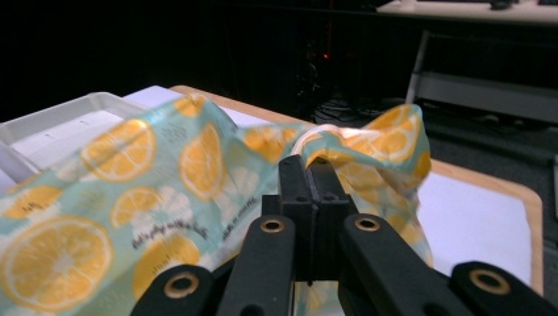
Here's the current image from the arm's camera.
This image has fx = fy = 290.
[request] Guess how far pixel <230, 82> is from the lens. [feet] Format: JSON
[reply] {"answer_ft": 5.5}
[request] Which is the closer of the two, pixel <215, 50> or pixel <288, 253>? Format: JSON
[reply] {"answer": "pixel <288, 253>"}
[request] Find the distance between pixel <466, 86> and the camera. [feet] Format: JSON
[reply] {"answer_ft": 4.7}
